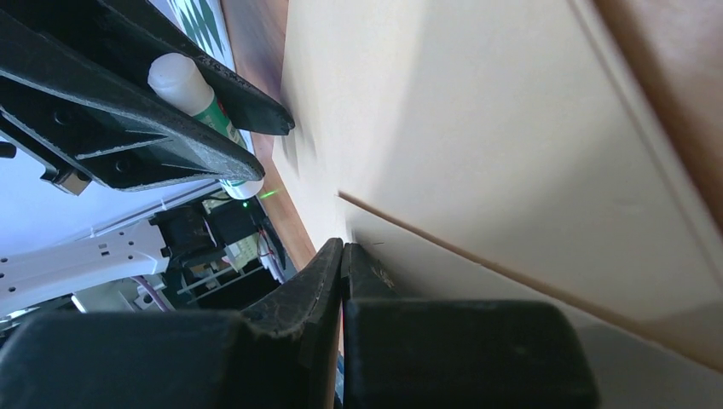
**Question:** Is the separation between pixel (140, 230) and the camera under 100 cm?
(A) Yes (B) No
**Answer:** (A)

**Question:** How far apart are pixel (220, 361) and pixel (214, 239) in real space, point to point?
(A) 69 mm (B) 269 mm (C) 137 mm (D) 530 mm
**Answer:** (D)

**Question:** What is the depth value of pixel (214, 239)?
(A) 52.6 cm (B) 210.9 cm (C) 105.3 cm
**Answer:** (A)

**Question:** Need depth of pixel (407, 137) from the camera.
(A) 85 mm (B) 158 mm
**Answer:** (A)

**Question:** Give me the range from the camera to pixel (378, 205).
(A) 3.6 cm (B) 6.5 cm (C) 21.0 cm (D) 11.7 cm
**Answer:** (D)

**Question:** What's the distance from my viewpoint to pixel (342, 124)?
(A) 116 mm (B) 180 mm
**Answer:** (A)

